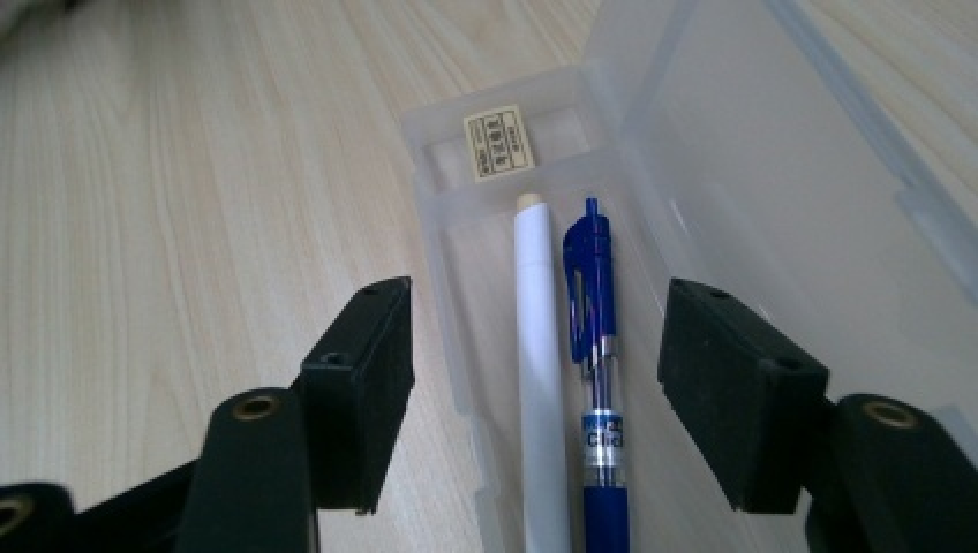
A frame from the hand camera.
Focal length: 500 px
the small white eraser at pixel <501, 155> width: 2 cm.
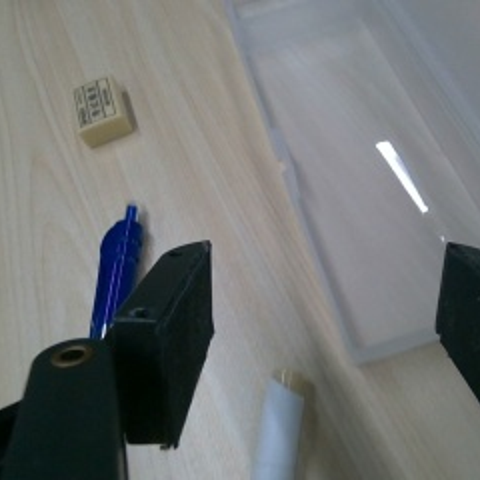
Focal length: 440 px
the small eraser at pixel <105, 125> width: 2 cm.
